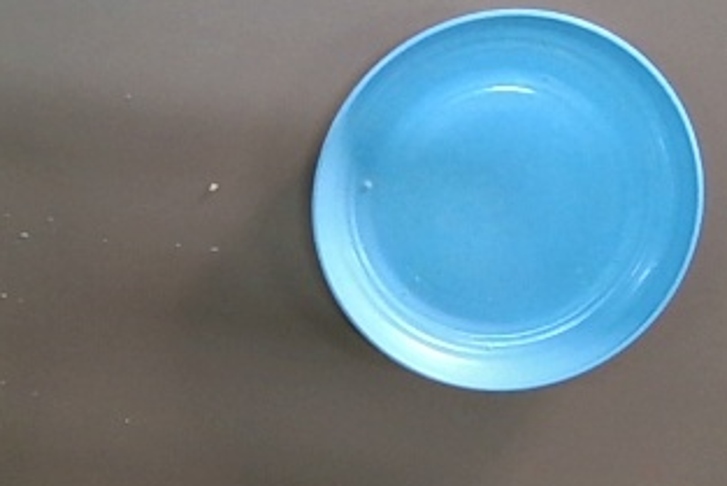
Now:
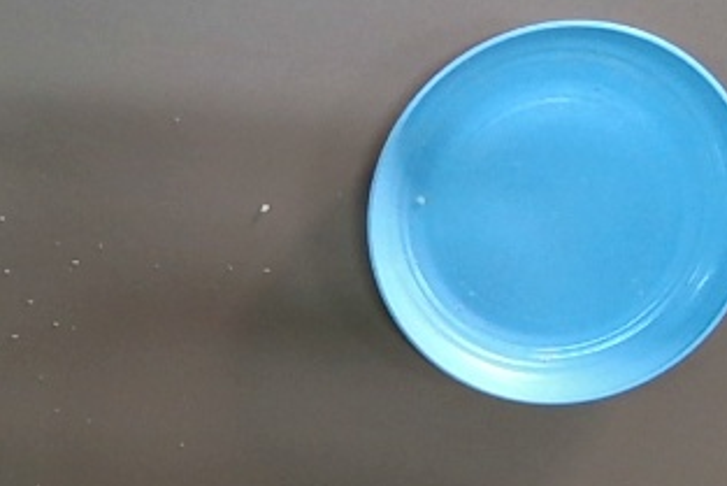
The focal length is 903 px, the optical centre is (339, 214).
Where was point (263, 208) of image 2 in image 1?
[211, 186]
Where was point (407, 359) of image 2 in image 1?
[353, 343]
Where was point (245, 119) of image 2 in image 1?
[195, 98]
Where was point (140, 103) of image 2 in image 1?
[92, 78]
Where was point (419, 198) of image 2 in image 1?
[366, 183]
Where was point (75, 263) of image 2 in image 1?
[24, 236]
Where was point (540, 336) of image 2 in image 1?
[483, 323]
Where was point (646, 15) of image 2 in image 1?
[596, 7]
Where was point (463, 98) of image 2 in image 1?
[411, 84]
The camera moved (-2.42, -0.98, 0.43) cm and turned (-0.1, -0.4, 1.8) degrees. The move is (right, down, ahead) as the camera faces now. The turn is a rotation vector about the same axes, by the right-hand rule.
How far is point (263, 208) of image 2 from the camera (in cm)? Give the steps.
Match in image 1: (211, 186)
Lens distortion: small
With the camera's turn undone = (211, 186) rotated by (0.1, 0.4, -1.8) degrees = (217, 188)
Shift in x = 217 − 263 = -46 px
Pixels from centre = 217 − 339 = -122 px
Depth = (focal length × move right − pixels from centre × move ahead) / shift = (903 × (-2.42) − (-122) × 0.43) / (-46) = (-2185.26 − (-52.46)) / (-46) = -2132.8 / (-46) = 46.4 cm
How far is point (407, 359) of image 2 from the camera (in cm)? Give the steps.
Match in image 1: (353, 343)
Lens distortion: small
With the camera's turn undone = (353, 343) rotated by (0.1, 0.4, -1.8) degrees = (363, 341)
Shift in x = 363 − 407 = -44 px
Pixels from centre = 363 − 339 = 24 px
Depth = (focal length × move right − pixels from centre × move ahead) / shift = (903 × (-2.42) − 24 × 0.43) / (-44) = (-2185.26 − 10.32) / (-44) = -2195.58 / (-44) = 49.9 cm
